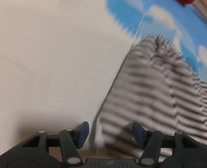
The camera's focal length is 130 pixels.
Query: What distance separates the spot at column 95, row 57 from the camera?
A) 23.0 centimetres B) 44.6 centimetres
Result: A
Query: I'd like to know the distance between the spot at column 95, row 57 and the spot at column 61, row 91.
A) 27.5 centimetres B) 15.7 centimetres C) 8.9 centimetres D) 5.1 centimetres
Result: C
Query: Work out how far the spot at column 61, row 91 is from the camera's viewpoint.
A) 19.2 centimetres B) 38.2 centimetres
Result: A
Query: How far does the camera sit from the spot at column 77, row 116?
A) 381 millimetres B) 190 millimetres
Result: B
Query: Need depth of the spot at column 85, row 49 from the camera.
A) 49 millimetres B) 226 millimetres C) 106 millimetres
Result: B
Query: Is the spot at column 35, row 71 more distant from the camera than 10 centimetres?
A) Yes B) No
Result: A
